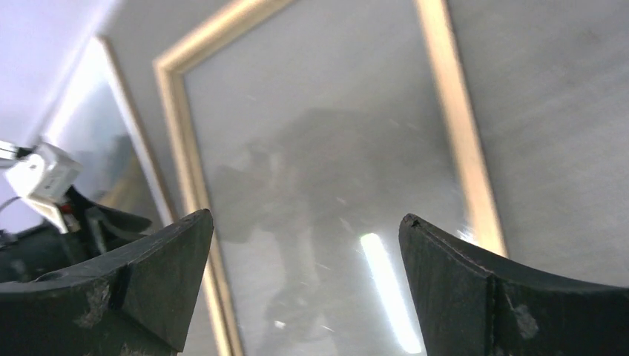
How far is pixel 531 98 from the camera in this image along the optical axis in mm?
216

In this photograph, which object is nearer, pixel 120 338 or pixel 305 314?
pixel 120 338

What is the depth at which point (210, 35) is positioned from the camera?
364mm

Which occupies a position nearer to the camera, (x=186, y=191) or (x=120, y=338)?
(x=120, y=338)

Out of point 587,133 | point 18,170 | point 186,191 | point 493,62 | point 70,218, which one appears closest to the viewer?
point 587,133

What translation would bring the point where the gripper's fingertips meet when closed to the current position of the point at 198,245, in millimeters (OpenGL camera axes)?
(-44, -9, 15)

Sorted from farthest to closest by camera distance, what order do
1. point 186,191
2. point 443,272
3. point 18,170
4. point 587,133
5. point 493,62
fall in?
point 186,191, point 18,170, point 493,62, point 587,133, point 443,272

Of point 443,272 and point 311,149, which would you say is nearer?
point 443,272

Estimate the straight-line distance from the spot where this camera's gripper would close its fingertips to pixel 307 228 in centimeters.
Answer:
17.8

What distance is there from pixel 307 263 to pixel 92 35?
53.3 centimetres

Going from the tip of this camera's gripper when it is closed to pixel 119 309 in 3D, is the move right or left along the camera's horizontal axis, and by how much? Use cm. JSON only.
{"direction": "left", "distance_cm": 4.4}

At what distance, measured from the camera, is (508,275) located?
0.247ft

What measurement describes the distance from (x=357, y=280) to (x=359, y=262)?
0.71 inches

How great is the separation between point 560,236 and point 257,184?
0.882ft

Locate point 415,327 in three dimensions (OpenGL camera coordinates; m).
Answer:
(0.091, -0.126, -0.275)

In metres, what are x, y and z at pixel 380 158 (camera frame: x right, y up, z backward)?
(0.060, 0.021, -0.277)

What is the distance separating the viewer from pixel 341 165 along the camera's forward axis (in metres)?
0.297

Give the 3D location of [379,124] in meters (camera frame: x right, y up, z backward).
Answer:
(0.059, 0.050, -0.274)

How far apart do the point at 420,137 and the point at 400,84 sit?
0.047m

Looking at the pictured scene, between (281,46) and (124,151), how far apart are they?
0.321m

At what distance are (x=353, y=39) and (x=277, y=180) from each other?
15.4cm

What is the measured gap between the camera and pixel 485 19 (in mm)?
225

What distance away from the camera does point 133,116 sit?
1.526ft

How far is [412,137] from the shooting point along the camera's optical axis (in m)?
0.260

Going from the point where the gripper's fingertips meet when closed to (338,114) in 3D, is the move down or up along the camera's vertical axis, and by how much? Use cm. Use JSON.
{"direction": "up", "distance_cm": 8.0}

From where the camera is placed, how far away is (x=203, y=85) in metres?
0.384

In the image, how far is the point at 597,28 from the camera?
0.639ft
